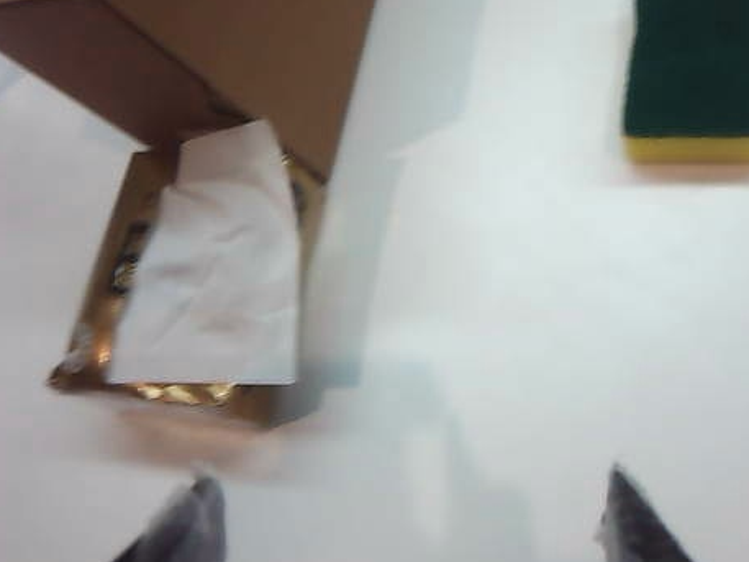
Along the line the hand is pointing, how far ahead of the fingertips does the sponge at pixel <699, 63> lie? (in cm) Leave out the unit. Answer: 28
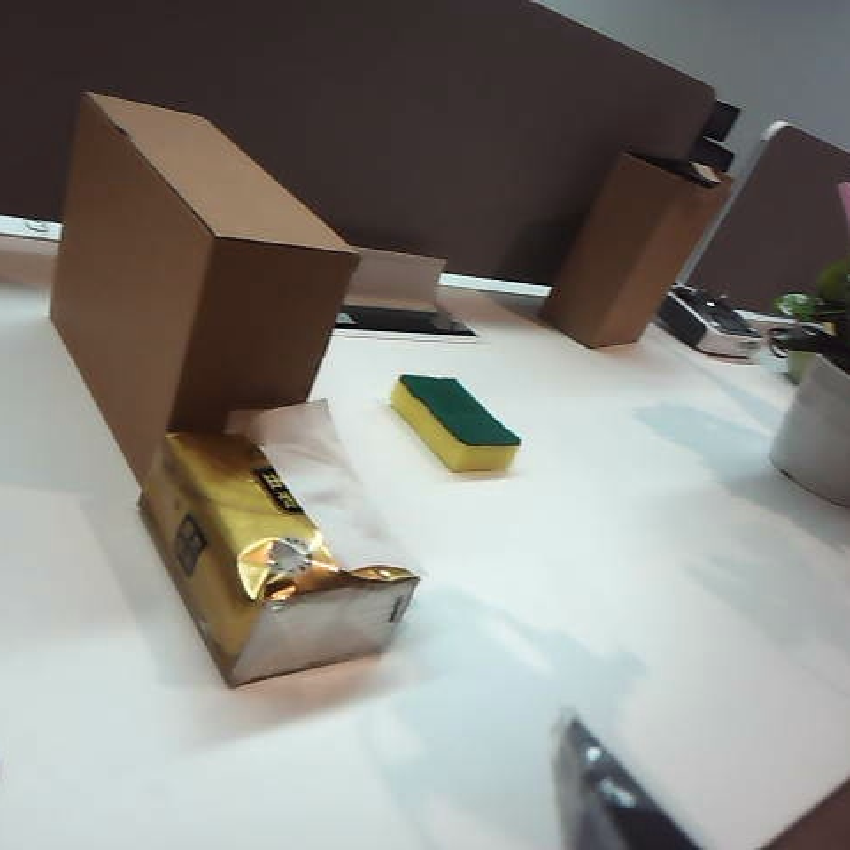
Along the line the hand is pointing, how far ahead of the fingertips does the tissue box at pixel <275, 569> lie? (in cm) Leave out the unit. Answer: 24
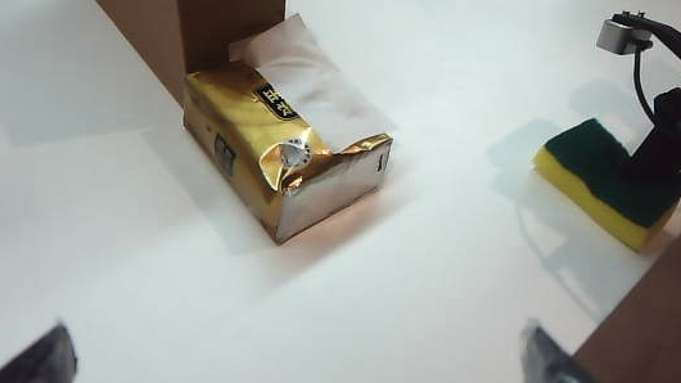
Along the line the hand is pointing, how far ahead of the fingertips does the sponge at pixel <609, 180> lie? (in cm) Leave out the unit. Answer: 32
